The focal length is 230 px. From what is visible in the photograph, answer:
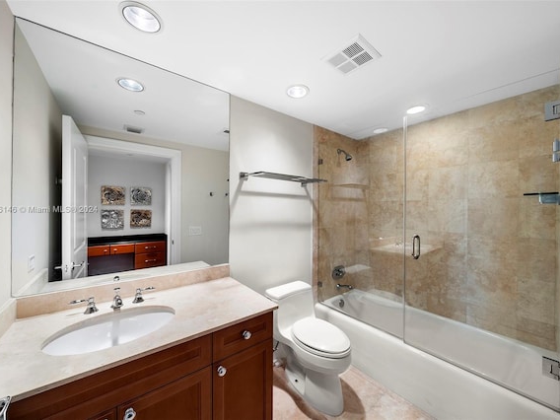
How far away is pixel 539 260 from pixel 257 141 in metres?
2.43

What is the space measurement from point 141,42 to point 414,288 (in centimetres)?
298

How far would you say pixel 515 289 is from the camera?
1.78 meters

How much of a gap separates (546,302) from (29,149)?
3.44 metres

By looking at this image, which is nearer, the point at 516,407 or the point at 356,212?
the point at 516,407

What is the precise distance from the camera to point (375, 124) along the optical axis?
244cm

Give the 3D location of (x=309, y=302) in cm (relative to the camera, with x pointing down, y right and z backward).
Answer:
(85, 27, -207)

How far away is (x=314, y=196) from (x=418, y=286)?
1421 millimetres

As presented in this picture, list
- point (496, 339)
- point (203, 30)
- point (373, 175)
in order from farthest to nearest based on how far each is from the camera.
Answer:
point (373, 175) → point (496, 339) → point (203, 30)

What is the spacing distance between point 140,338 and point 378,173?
8.64ft

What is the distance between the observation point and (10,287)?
111 centimetres

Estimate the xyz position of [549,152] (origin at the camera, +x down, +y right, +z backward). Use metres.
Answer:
(-0.42, 1.98, -1.60)

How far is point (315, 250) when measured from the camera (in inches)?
97.0

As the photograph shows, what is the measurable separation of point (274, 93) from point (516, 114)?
1.95m

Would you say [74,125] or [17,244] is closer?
[17,244]

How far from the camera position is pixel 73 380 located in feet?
2.52

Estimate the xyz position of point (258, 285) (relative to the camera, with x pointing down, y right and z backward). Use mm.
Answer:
(677, -183, -2044)

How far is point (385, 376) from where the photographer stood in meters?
1.83

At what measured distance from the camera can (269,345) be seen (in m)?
1.31

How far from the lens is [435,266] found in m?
2.20

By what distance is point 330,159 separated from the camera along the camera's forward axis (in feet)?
8.52

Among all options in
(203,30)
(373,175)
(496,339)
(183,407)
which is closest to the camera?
(183,407)

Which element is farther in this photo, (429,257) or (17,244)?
(429,257)
